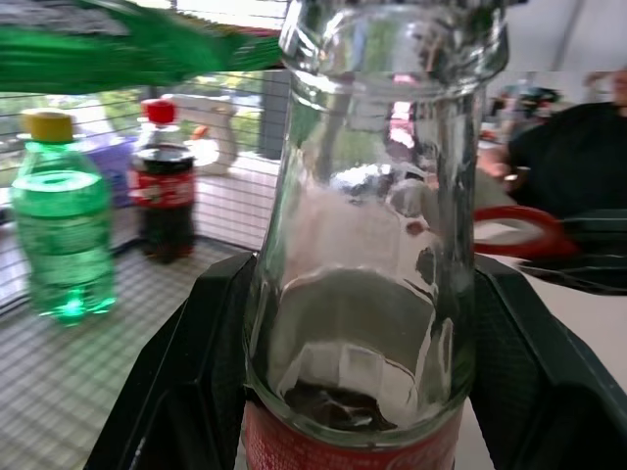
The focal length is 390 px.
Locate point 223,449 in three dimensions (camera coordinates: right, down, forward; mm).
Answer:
(-15, 37, 66)

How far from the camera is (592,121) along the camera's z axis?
880 millimetres

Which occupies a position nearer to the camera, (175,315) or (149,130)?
(175,315)

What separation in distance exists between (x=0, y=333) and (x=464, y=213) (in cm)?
34.6

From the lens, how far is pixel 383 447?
0.209 feet

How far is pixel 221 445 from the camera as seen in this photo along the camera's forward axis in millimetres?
65

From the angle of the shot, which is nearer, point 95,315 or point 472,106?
point 472,106

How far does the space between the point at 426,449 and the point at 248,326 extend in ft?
0.125

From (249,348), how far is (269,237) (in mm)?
21

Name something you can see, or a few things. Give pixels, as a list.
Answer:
- glass bottle (371, 245)

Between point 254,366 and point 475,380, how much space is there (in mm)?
40

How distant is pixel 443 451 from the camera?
69 mm

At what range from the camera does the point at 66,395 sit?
0.250 m

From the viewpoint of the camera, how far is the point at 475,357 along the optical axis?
7.1 centimetres

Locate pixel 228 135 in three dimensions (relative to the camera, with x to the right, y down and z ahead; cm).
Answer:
(-13.8, -16.1, 62.4)

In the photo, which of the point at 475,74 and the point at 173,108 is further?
the point at 173,108

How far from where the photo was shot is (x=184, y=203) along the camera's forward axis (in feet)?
1.206

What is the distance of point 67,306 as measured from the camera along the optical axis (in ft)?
0.963
